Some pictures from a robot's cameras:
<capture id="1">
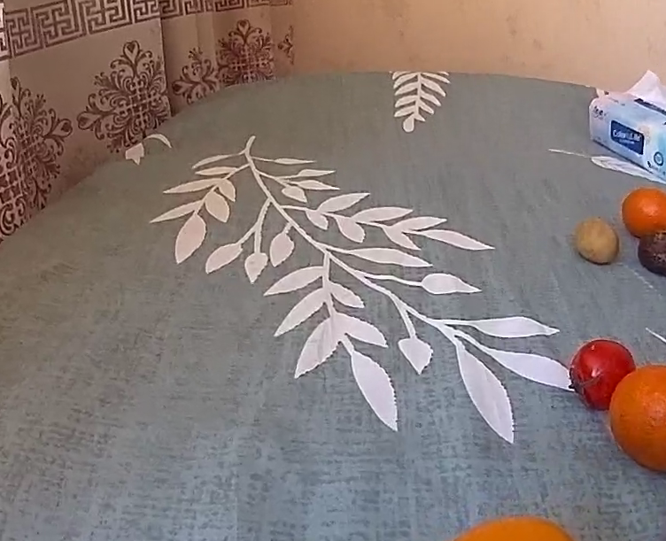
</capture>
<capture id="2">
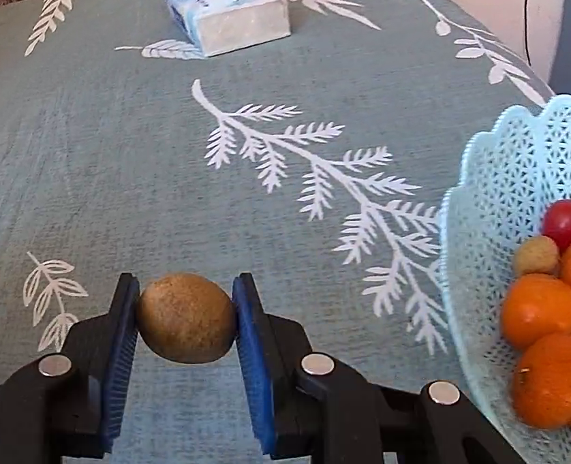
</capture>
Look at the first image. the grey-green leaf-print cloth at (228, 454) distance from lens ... 0.182 metres
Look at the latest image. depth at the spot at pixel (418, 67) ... 0.339 metres
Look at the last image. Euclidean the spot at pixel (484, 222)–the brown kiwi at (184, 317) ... 0.164 metres
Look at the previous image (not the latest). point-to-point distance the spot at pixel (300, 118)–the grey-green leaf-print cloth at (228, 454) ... 0.422 metres
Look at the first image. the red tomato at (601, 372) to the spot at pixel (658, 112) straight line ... 0.368 metres
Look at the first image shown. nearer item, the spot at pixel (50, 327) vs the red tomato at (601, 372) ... the red tomato at (601, 372)
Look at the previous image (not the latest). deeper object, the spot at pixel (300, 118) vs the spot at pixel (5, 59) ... the spot at pixel (300, 118)
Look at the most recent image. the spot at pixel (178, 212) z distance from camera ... 0.244 metres
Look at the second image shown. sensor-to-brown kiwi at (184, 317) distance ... 0.104 metres
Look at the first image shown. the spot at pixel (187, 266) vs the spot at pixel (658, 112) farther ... the spot at pixel (658, 112)
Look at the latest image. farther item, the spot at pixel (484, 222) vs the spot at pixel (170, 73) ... the spot at pixel (170, 73)
